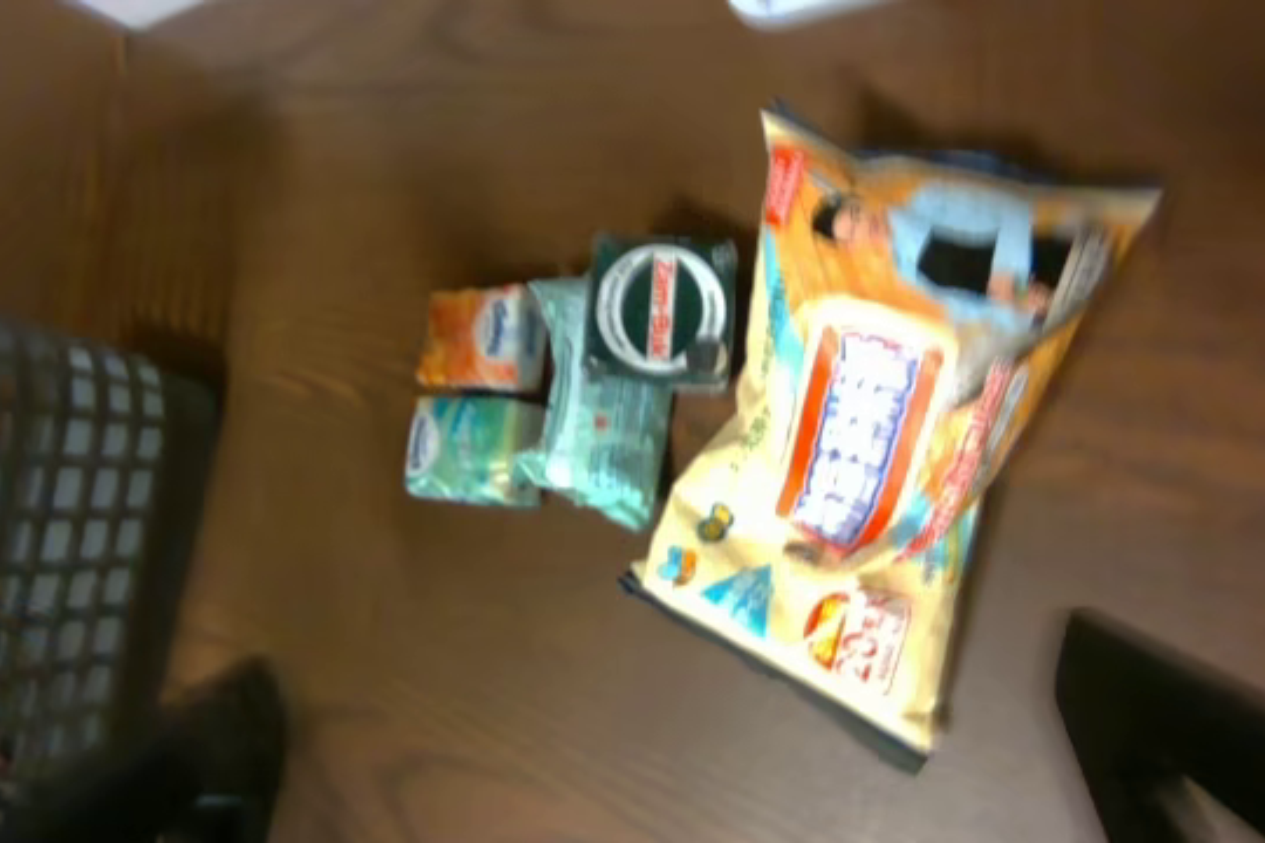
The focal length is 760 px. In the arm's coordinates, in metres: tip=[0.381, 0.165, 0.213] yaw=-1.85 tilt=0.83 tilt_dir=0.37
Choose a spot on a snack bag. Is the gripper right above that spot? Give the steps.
Snack bag: pixel (483, 343)
Spot straight below the gripper: (982, 616)
Gap right in the picture ≈ -0.222 m
Gap up in the picture ≈ 0.129 m
Picture right, in the arm's axes = (cos(yaw), sin(yaw)) = (cos(-1.85), sin(-1.85)) = (-0.276, -0.961)
Picture up, in the arm's axes = (-sin(yaw), cos(yaw)) = (0.961, -0.276)
Move = gap right × picture right + gap up × picture up = -0.222 × (-0.276, -0.961) + 0.129 × (0.961, -0.276) = (0.185, 0.178) m
Goal = tip + move = (0.381, 0.165) + (0.185, 0.178) = (0.566, 0.343) m
Length of the move = √(0.185² + 0.178²) = 0.257 m
Lined up (within 0.02 m)? 0.257 ≥ 0.02, so no
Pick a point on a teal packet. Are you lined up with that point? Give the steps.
Teal packet: pixel (593, 460)
Spot straight below the gripper: (982, 616)
Gap right in the picture ≈ -0.150 m
Gap up in the picture ≈ 0.063 m
Picture right, in the arm's axes = (cos(yaw), sin(yaw)) = (cos(-1.85), sin(-1.85)) = (-0.276, -0.961)
Picture up, in the arm's axes = (-sin(yaw), cos(yaw)) = (0.961, -0.276)
Move = gap right × picture right + gap up × picture up = -0.150 × (-0.276, -0.961) + 0.063 × (0.961, -0.276) = (0.102, 0.127) m
Goal = tip + move = (0.381, 0.165) + (0.102, 0.127) = (0.483, 0.292) m
Length of the move = √(0.102² + 0.127²) = 0.163 m
Lined up (within 0.02 m)? 0.163 ≥ 0.02, so no
